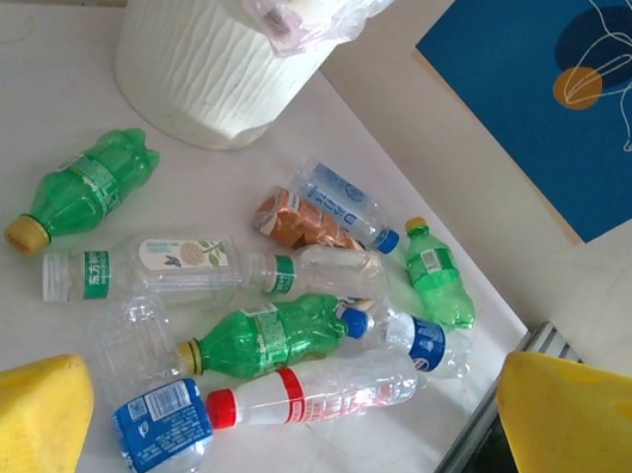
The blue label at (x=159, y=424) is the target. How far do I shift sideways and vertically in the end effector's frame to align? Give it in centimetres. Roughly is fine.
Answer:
9 cm to the left / 20 cm down
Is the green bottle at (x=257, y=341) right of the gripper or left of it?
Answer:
left
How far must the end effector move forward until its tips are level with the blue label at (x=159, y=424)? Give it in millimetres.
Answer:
152 mm
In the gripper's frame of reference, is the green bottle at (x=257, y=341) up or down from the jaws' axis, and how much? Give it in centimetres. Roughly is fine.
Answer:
21 cm down
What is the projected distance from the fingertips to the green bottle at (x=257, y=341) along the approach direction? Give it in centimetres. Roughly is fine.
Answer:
24 cm
